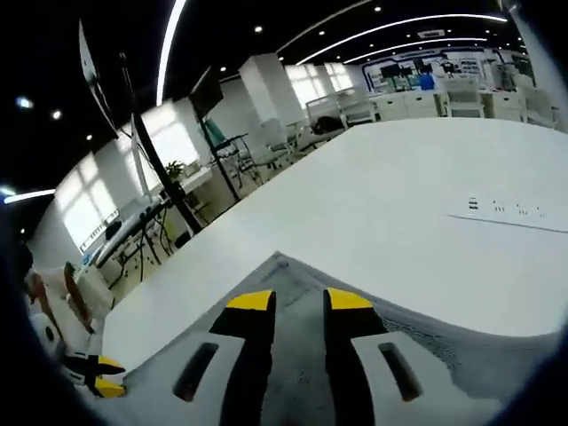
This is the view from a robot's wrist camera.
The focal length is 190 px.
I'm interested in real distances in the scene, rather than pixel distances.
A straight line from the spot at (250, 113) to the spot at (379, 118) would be 3.4 m long.
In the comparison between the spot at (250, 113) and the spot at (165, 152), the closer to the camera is the spot at (165, 152).
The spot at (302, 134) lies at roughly 3.1 m from the camera.
